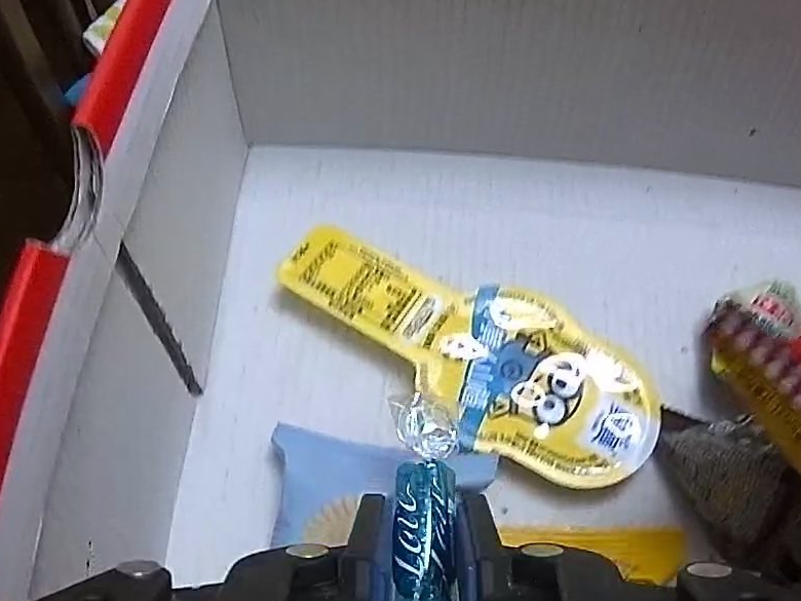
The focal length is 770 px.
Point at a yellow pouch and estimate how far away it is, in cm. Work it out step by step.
Position in the image: (541, 393)
Endpoints: (307, 235), (639, 466)
Size in the image = √((639 − 307)² + (466 − 235)²) = 404 px
True size ≈ 12.0 cm
Distance = focal length × true size / size in the image = 770 × 12.0 / 404 = 22.9 cm
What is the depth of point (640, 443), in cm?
20.7
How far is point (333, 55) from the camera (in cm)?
23.0
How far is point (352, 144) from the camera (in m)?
0.26
